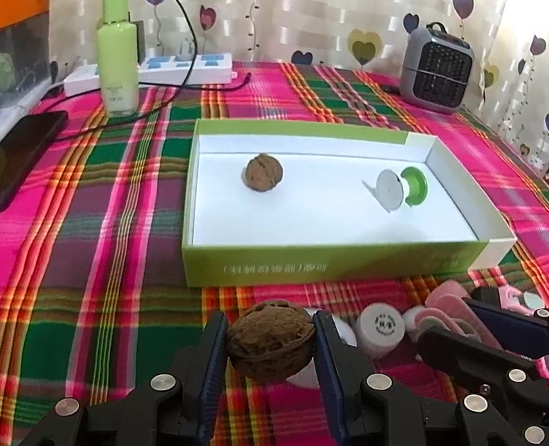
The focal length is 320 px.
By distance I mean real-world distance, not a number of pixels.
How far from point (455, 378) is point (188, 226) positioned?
0.15 metres

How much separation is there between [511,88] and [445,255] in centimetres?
73.4

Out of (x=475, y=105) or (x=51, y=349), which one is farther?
(x=475, y=105)

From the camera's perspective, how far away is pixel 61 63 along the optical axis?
0.44 meters

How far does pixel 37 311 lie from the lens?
0.510 feet

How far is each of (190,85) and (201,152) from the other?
19.5 cm

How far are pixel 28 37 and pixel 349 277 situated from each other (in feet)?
1.91

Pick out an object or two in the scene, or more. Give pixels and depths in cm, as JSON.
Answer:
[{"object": "walnut", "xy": [271, 344], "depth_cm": 10.0}]

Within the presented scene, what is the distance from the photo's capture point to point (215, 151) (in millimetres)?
281

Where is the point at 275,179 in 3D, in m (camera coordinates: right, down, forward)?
(0.001, -0.033, 0.243)

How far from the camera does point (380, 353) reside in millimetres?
155

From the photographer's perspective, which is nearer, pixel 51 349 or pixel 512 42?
pixel 51 349

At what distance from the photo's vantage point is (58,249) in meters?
0.19

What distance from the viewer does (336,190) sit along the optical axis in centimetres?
26.6

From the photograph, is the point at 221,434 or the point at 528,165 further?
the point at 528,165

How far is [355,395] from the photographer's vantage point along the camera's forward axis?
2.83 inches

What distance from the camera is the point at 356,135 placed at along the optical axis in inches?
11.40

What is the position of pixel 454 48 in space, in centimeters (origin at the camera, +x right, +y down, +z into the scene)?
(27.4, -27.0, 38.7)
